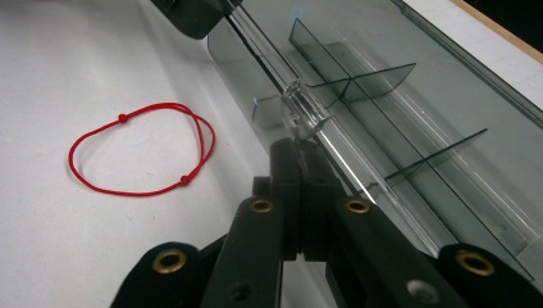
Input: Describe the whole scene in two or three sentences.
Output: A red cord loop with small knots lies on a white surface to the left. To the right is a transparent plastic box with thin dividers inside. A black gripper with brass-colored rings at its joints reaches up from the bottom, its closed tips at the edge of the box.
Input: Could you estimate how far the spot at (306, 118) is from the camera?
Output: 8.9 cm
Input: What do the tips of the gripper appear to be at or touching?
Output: A clear plastic part on the edge of a transparent box
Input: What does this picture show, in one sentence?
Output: A black gripper reaches toward the edge of a clear divided plastic box, with a knotted red cord loop lying on the white surface beside it.
